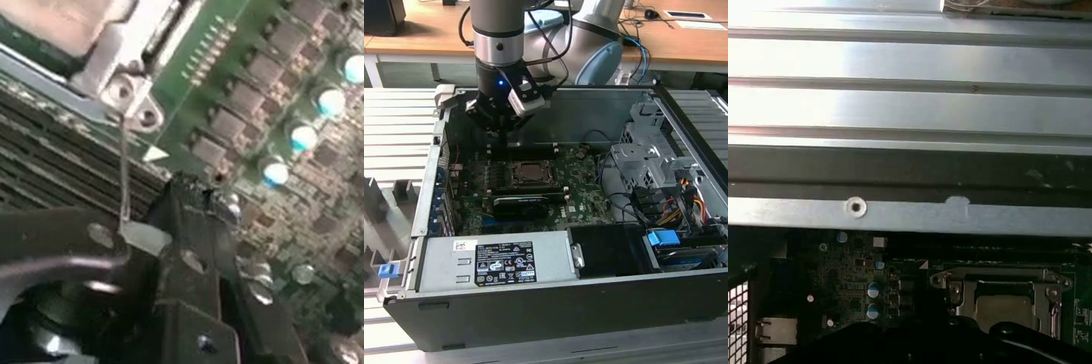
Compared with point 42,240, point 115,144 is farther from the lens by 11.0 centimeters.
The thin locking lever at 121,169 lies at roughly 20.9 centimeters from the camera.
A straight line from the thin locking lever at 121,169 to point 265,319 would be 10.7 centimeters long.
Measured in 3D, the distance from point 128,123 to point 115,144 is 0.9 centimeters.
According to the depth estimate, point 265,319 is 11.3 centimeters from the camera.
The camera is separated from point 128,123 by 20.4 centimeters.
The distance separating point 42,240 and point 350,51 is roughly 13.0 centimeters.
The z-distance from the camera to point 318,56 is 19.8 centimeters.
